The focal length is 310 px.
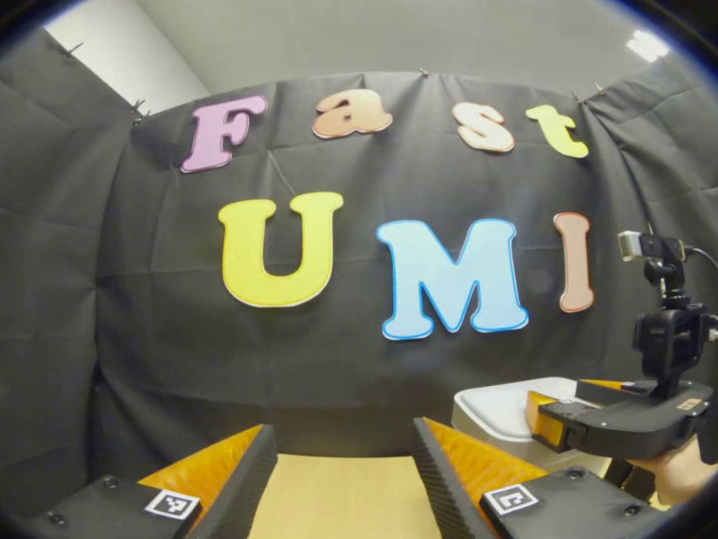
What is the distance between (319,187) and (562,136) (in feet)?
3.137

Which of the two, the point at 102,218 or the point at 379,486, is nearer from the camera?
the point at 379,486

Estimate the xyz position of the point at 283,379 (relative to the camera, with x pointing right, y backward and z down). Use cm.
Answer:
(-19.3, -71.0, 32.3)

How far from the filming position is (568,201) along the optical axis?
0.799 metres

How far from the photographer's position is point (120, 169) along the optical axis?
857 millimetres

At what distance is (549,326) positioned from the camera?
2.397 feet

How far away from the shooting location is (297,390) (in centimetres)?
70.5

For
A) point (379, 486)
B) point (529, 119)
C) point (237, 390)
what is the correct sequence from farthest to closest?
1. point (529, 119)
2. point (237, 390)
3. point (379, 486)

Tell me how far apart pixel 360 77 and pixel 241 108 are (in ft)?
1.481

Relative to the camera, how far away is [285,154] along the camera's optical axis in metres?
0.835

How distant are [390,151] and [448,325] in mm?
577

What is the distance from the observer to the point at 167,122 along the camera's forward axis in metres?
0.895

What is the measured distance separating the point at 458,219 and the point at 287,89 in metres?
0.801

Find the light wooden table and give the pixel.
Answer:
(330,530)

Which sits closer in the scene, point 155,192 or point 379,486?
point 379,486

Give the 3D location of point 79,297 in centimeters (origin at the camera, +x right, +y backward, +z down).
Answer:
(-94.6, -68.5, 7.7)

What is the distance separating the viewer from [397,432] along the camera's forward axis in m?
0.685

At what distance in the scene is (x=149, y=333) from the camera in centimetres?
73.1
